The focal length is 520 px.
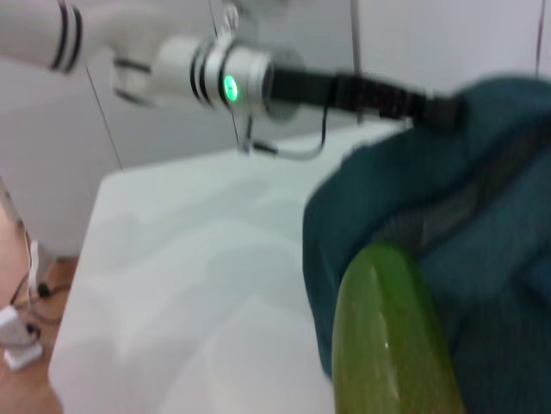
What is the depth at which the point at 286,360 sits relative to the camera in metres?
0.451

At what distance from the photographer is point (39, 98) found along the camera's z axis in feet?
4.461

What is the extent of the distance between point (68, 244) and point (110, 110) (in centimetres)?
50.1

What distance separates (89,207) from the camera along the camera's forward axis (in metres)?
1.577

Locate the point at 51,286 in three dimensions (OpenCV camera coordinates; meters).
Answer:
(-0.732, 0.249, 1.676)

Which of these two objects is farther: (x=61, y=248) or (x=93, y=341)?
(x=61, y=248)

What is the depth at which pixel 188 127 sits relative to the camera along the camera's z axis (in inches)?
57.07

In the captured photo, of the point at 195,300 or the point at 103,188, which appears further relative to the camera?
the point at 103,188

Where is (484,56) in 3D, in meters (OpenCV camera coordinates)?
(0.289, -0.216, 0.749)

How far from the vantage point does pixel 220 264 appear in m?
0.566

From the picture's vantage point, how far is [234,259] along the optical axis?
57.1 centimetres

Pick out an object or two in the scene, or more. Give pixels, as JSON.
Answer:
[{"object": "cucumber", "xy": [393, 335]}, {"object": "bag", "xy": [482, 215]}]

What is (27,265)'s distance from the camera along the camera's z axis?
1775mm

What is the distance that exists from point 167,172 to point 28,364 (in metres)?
0.998

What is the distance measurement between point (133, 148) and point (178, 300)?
1032mm

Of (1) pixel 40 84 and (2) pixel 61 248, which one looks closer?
(1) pixel 40 84

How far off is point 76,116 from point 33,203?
1.085ft

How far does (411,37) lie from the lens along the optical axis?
976 millimetres
